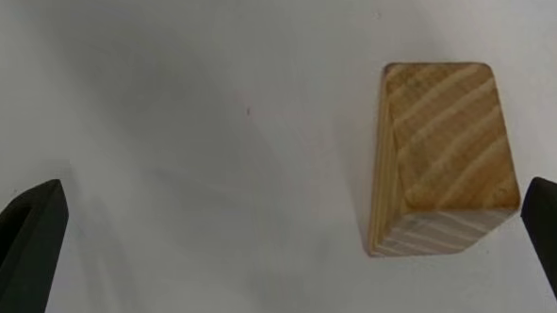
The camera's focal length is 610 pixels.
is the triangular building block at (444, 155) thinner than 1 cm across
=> Nope.
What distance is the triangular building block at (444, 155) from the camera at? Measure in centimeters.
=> 12.8 cm.
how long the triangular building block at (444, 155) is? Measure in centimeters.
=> 4.6 cm.
